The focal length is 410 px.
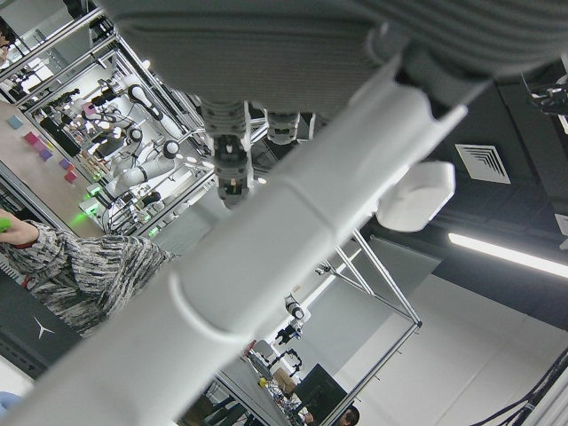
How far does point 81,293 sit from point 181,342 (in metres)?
1.37

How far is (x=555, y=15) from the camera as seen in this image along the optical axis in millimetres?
60

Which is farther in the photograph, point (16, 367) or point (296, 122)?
point (16, 367)

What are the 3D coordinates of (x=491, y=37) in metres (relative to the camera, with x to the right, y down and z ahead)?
(0.031, -0.027, 0.063)

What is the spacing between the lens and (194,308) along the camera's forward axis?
6.5 centimetres

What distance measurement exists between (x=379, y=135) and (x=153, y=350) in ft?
0.17

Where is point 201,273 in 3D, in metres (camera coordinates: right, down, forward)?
(-0.013, 0.010, 0.066)

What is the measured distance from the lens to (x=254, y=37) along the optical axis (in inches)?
2.99

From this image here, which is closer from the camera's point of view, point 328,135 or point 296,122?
point 328,135

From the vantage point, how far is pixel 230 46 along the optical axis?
0.08 m

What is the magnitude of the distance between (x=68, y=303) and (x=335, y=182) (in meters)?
1.39

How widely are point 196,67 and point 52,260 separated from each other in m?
1.32

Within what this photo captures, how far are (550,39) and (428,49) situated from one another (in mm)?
18

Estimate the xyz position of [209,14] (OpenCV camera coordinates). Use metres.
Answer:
(-0.014, -0.035, 0.073)

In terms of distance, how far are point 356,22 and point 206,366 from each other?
0.211 ft

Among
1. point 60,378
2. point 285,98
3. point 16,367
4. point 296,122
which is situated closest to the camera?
point 60,378

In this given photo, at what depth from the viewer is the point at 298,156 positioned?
7.1 cm

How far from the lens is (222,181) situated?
176 millimetres

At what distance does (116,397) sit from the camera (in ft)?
0.20

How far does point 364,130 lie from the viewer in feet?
0.23

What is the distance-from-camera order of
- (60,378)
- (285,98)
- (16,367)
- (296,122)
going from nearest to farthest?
(60,378) → (285,98) → (296,122) → (16,367)

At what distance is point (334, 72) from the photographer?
0.277 ft

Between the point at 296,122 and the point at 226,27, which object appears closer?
the point at 226,27
